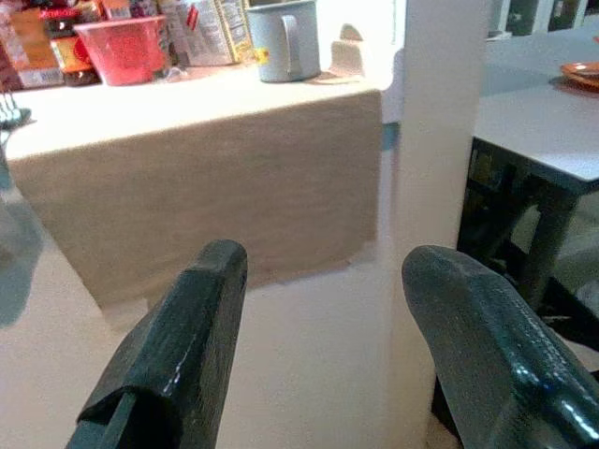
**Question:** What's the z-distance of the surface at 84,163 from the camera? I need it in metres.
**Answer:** 0.311 metres

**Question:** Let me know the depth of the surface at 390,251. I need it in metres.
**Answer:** 0.462 metres

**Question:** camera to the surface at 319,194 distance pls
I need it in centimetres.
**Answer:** 38.9 centimetres

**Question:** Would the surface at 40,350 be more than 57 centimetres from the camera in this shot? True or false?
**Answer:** false

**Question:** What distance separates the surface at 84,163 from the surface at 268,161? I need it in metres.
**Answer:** 0.153 metres

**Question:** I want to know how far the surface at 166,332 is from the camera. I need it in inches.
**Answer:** 2.4 inches

